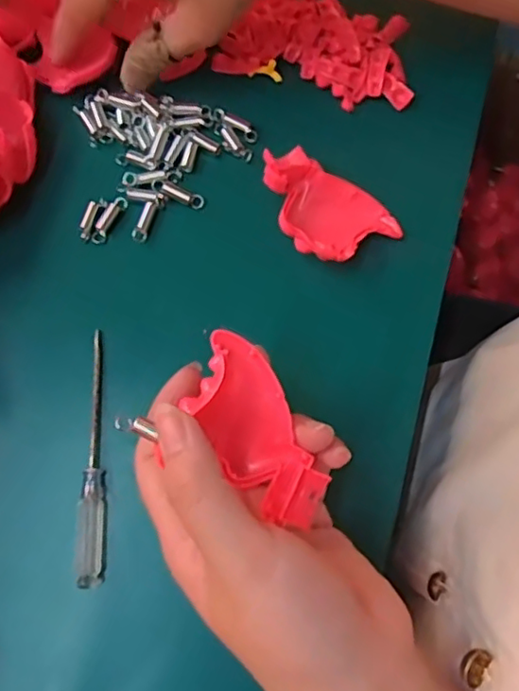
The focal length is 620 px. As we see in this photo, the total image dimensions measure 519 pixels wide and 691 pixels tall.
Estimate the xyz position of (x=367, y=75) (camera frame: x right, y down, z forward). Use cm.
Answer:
(6.0, -15.0, 34.5)

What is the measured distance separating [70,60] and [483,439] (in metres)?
0.288

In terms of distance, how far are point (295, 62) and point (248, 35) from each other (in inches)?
1.20

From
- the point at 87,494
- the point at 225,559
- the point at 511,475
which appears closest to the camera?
the point at 225,559

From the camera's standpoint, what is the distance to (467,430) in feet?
1.016

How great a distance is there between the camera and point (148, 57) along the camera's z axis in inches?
12.51

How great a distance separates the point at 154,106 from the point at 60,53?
5.5 centimetres

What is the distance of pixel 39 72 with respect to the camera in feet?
1.108

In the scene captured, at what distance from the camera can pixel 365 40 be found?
1.156 feet

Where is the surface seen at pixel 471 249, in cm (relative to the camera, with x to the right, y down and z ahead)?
(29.2, -13.3, 85.3)

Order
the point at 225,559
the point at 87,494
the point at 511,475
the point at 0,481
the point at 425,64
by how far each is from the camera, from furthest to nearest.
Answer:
the point at 425,64
the point at 0,481
the point at 87,494
the point at 511,475
the point at 225,559

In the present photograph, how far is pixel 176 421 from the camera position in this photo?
20.8 centimetres

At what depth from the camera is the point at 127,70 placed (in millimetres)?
326

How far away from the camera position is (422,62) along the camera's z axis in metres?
0.356

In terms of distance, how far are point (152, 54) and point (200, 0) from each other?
1.65 inches

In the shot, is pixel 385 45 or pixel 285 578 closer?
pixel 285 578

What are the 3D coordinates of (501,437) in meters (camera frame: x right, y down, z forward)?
(0.104, 0.039, 0.265)

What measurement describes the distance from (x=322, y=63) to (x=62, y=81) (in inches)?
5.61

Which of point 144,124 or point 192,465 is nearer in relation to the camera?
point 192,465

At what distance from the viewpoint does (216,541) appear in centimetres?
19.5

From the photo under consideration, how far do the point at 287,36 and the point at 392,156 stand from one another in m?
0.093

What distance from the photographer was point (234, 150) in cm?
33.8
